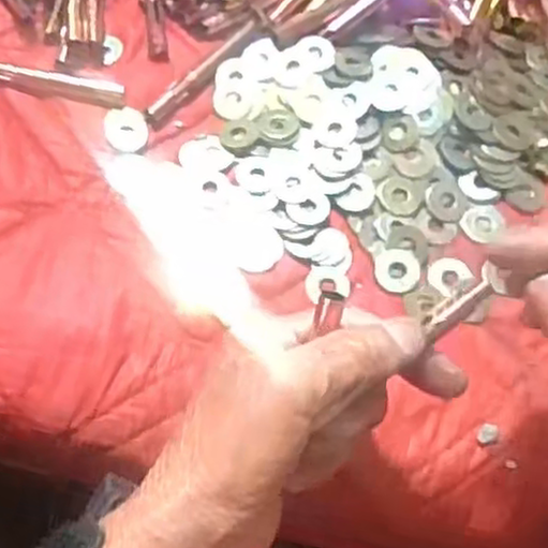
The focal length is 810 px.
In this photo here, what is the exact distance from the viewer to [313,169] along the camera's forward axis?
0.422m

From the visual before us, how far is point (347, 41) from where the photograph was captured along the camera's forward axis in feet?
1.499

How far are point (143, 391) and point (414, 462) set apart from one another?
0.129 m

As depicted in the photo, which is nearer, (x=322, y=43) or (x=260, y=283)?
(x=260, y=283)

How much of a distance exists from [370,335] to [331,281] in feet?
0.352

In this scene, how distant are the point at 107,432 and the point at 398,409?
13.5 cm

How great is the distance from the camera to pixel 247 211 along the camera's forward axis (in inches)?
16.24

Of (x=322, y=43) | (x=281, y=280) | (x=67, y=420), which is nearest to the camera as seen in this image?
(x=67, y=420)

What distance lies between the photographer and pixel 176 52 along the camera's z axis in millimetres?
442

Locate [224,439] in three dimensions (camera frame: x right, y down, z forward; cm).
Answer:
(-1.7, 5.7, 27.7)

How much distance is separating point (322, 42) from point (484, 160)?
0.352 ft

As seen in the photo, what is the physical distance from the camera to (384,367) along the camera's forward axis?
29.1 cm

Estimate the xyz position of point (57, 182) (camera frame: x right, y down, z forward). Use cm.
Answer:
(-11.1, -4.7, 40.4)

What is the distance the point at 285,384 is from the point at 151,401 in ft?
0.372

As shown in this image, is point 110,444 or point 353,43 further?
point 353,43

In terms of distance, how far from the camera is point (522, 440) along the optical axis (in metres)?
0.386

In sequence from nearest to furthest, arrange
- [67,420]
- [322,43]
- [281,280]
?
[67,420], [281,280], [322,43]

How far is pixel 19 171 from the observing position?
15.82 inches

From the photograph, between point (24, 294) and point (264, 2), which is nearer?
point (24, 294)

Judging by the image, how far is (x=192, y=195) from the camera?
16.24 inches

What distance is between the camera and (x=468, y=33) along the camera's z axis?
17.68 inches

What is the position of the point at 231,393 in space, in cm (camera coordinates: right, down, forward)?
(-1.5, 4.2, 28.3)

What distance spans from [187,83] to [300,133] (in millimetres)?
68
